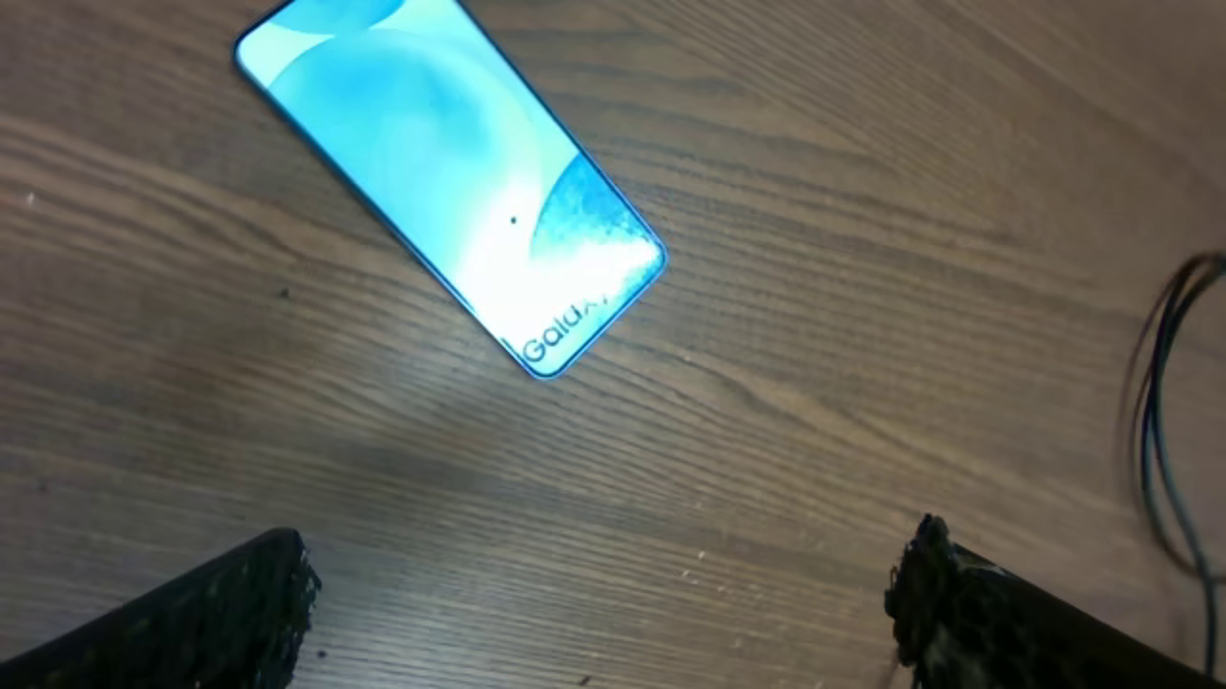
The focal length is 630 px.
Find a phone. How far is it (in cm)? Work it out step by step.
Location: (385, 75)
Opposite edges: (384, 221), (528, 86)
Span in pixels = √((528 - 384)² + (221 - 86)²) = 197 px
Actual span ≈ 7.3 cm
Distance = focal length × actual span / span in pixels = 630 × 7.3 / 197 = 23.3 cm
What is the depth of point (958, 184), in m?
0.32
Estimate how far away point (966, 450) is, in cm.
33.0
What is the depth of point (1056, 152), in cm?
34.6
